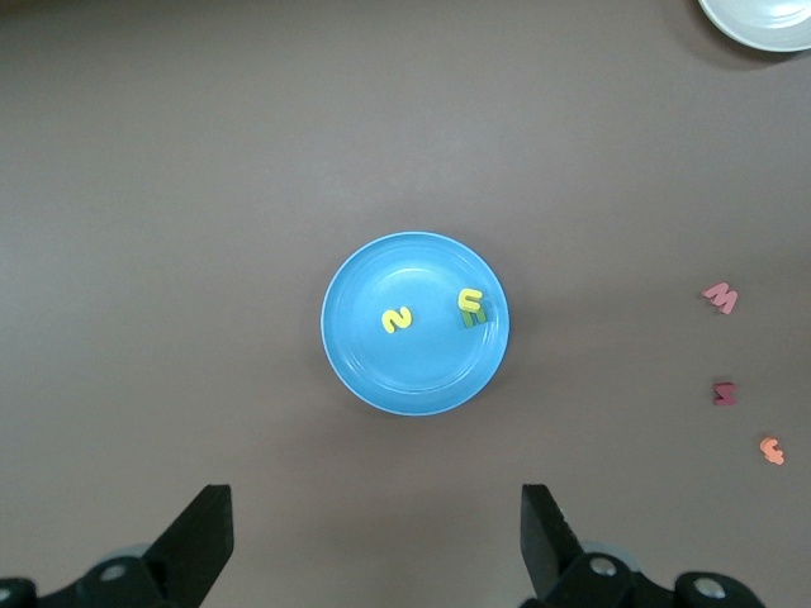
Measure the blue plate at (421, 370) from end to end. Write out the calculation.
Real size ≈ 19.8 cm
Endpoints: (321, 323), (508, 323)
Size in pixels = 508 - 321 = 187 px
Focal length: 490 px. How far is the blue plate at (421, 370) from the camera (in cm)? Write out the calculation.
Depth = focal length · real size / size in pixels = 490 · 19.8 / 187 = 51.9 cm
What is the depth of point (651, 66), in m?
0.498
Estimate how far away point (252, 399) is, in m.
0.561
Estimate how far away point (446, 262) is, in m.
0.522
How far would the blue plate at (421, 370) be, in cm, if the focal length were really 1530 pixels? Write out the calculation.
Depth = focal length · real size / size in pixels = 1530 · 19.8 / 187 = 162.0 cm
